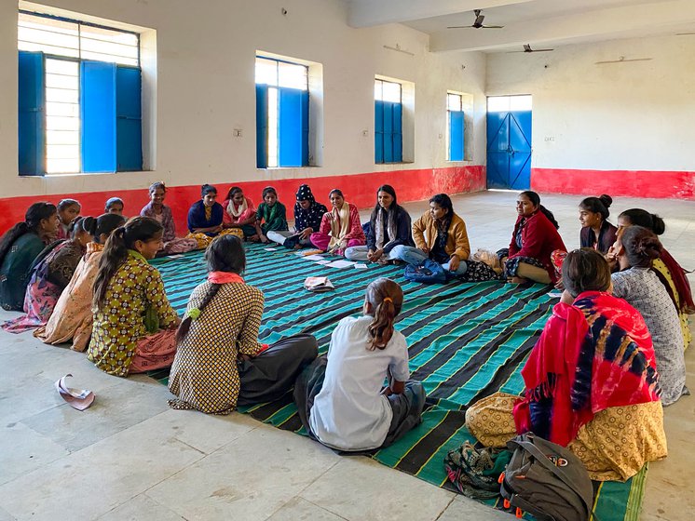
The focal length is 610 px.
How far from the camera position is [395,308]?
7.96 ft

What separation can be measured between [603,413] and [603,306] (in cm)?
40

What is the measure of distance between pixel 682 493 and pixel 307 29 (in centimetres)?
936

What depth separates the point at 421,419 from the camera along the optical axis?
2.81 m

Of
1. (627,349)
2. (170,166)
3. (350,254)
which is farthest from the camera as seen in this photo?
(170,166)

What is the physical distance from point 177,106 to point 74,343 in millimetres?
5080

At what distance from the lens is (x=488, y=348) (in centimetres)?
384

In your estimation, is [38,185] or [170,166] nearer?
[38,185]

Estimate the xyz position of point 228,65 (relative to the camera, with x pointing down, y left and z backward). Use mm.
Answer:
(-2814, 1712, -8758)

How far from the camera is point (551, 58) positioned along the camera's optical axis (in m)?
15.4

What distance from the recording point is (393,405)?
2604 mm

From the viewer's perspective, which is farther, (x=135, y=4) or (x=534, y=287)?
(x=135, y=4)

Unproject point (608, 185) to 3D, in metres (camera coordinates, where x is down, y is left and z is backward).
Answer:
(-1.87, -6.50, -15.12)

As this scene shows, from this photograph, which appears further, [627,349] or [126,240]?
[126,240]

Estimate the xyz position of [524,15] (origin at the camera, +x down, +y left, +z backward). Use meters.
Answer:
(-4.86, -3.49, -12.02)

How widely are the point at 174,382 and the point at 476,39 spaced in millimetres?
12022

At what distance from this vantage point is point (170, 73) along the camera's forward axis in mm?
7910

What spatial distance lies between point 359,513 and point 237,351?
111 cm

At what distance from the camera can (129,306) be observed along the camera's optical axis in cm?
326

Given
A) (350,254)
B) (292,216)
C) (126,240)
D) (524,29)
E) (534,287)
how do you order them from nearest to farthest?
(126,240) < (534,287) < (350,254) < (292,216) < (524,29)

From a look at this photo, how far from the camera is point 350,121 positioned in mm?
11492

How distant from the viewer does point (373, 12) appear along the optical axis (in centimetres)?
1068

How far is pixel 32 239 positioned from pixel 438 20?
33.9 feet
